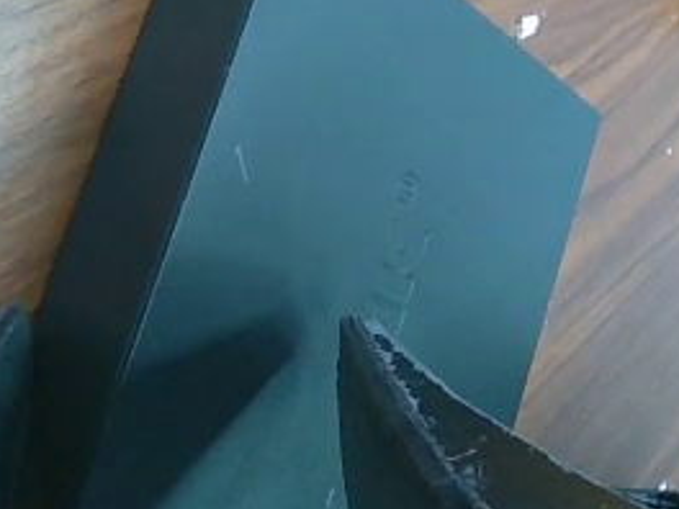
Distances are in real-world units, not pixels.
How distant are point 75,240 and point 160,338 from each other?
0.02 metres

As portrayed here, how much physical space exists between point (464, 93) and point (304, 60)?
1.53 inches

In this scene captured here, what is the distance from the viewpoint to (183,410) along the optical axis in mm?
142

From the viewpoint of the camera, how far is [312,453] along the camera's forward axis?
0.16 meters

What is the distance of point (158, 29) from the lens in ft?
0.50

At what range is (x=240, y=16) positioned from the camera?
0.14m

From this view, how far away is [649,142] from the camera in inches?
11.31

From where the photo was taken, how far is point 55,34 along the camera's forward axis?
0.15 m

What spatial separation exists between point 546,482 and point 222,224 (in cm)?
6.7

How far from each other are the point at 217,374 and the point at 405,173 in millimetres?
47

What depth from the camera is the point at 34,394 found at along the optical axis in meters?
0.14

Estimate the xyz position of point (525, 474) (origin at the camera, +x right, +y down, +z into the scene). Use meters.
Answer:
(0.016, 0.019, 0.091)

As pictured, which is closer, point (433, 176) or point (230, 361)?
point (230, 361)

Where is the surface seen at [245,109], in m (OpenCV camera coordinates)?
(-0.013, -0.021, 0.141)

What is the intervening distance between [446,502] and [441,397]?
28 millimetres

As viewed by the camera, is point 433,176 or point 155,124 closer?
point 155,124

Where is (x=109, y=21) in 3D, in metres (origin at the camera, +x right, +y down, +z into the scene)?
(-0.036, -0.037, 0.153)

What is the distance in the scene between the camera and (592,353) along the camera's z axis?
281 mm

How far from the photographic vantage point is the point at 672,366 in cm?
31.8
